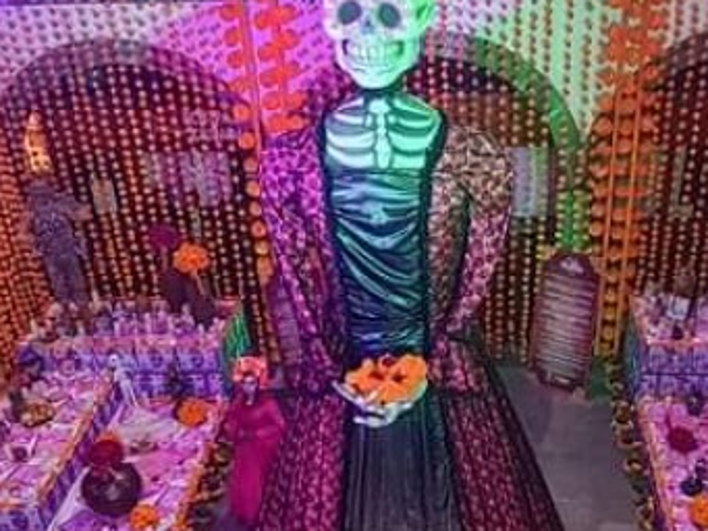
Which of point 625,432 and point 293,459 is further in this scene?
point 625,432

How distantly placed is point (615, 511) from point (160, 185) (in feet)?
17.7

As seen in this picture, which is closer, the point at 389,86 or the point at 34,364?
the point at 389,86

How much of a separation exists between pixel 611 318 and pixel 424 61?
3064 mm

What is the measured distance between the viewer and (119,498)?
25.1 ft

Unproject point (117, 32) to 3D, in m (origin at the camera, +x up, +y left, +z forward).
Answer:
(2.06, 2.11, 9.32)

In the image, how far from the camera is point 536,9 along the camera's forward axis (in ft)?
28.5

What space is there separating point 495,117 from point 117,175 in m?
3.75

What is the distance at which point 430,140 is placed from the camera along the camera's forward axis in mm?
4023

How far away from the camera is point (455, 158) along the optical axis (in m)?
4.18

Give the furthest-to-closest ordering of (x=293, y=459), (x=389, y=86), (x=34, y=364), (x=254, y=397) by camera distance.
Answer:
(x=34, y=364), (x=254, y=397), (x=293, y=459), (x=389, y=86)

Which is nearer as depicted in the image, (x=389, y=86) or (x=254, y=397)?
(x=389, y=86)

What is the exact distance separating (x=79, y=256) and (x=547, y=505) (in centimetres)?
595

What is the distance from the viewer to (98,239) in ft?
33.6

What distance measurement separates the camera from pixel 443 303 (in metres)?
4.43

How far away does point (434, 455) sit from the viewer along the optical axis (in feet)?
15.0

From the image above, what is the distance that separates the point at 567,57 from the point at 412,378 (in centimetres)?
548

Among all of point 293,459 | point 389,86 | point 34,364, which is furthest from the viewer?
point 34,364

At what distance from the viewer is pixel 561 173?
921 centimetres

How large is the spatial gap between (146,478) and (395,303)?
473 cm

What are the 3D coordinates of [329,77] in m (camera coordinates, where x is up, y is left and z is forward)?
(1.69, 0.21, 9.24)

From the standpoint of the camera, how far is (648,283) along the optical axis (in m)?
9.55

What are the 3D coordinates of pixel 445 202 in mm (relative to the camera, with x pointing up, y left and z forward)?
(260, -396, 4185)
